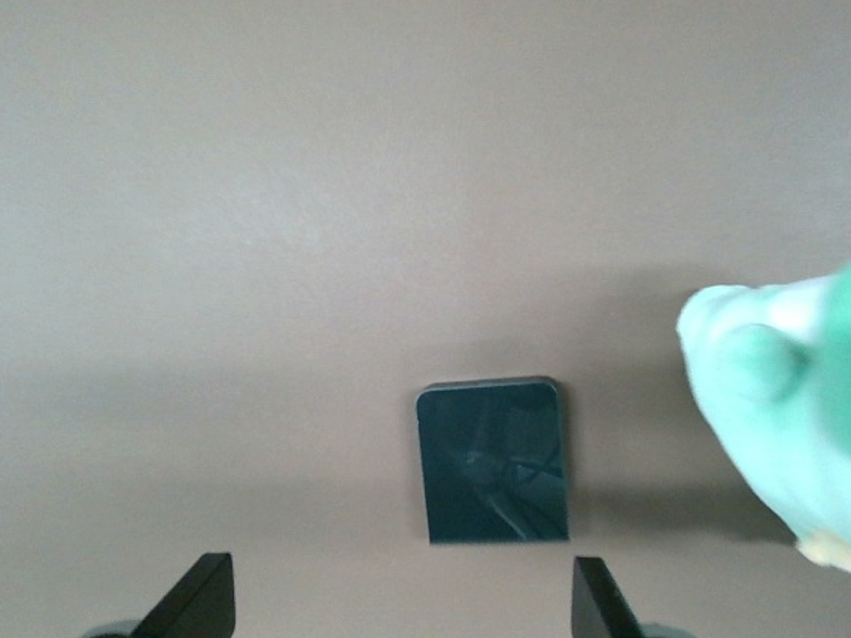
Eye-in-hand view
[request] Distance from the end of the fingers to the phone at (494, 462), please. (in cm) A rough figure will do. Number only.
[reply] 13
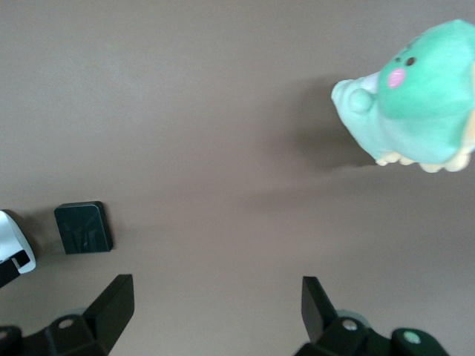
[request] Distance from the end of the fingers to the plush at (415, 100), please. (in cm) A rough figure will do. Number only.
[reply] 23
